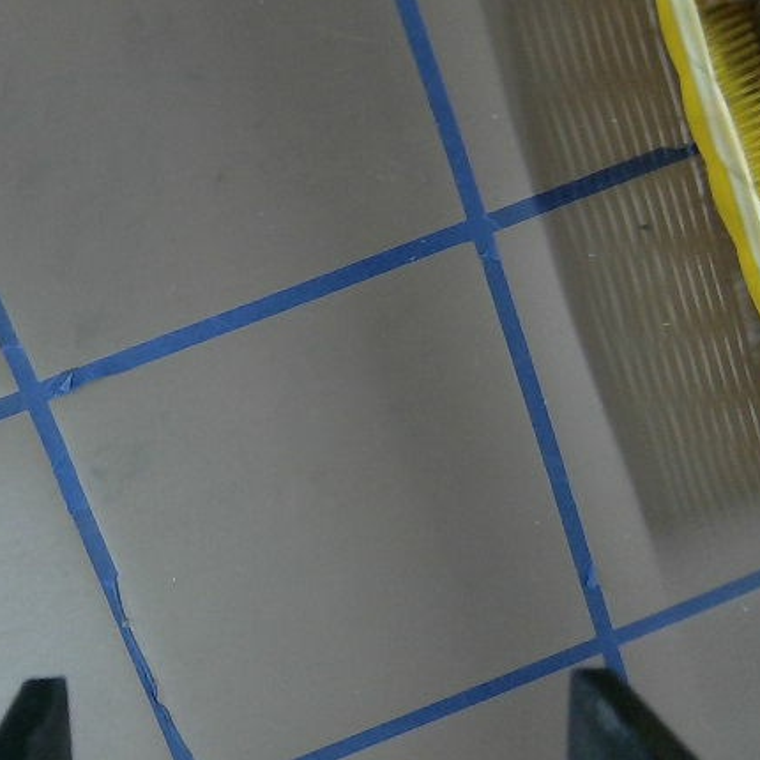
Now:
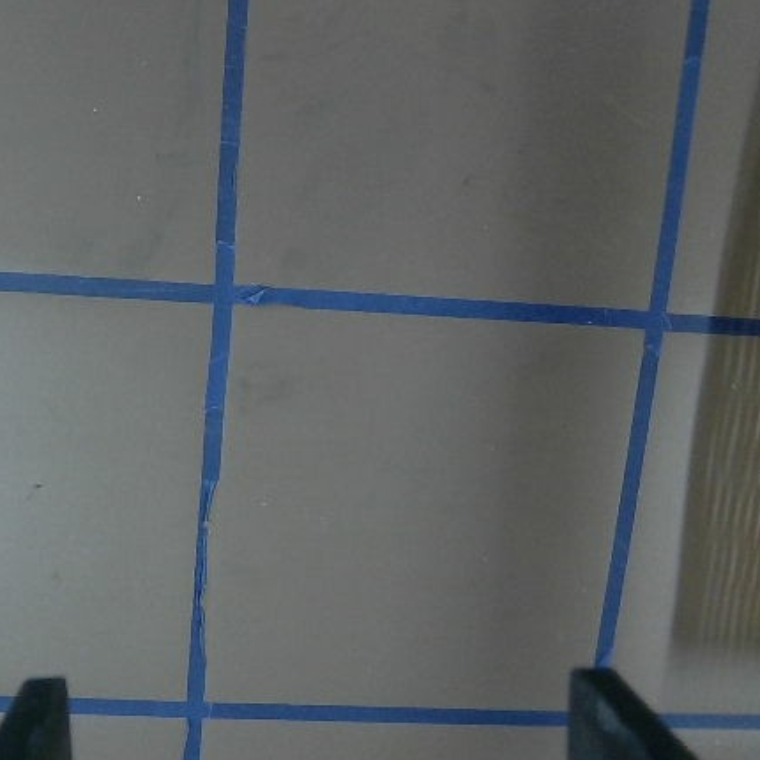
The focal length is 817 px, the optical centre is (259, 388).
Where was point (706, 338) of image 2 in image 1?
[539, 220]
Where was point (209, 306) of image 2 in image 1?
[24, 414]
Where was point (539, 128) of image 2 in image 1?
[267, 90]
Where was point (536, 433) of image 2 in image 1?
[412, 390]
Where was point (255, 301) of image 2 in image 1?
[67, 388]
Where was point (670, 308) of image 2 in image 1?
[488, 207]
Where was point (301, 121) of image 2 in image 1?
[26, 193]
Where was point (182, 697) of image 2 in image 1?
out of view
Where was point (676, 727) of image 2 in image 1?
[695, 612]
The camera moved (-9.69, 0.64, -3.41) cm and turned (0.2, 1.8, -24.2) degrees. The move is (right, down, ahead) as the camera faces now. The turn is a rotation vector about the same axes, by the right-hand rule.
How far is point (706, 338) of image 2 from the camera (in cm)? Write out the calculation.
In image 1: (539, 220)
Lens distortion: small
With the camera's turn undone = (539, 220) rotated by (-0.2, -1.8, 24.2) degrees = (554, 347)
Shift in x = 554 - 706 = -152 px
Pixels from centre = 554 - 259 = 295 px
Depth = (focal length * move right - pixels from centre * move ahead) / shift = (817 * (-9.69) - 295 * (-3.41)) / (-152) = (-7916.73 - (-1005.95)) / (-152) = -6910.78 / (-152) = 45.5 cm
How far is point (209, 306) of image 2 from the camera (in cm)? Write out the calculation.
In image 1: (24, 414)
Lens distortion: small
With the camera's turn undone = (24, 414) rotated by (-0.2, -1.8, 24.2) degrees = (6, 312)
Shift in x = 6 - 209 = -203 px
Pixels from centre = 6 - 259 = -253 px
Depth = (focal length * move right - pixels from centre * move ahead) / shift = (817 * (-9.69) - (-253) * (-3.41)) / (-203) = (-7916.73 - 862.73) / (-203) = -8779.46 / (-203) = 43.2 cm
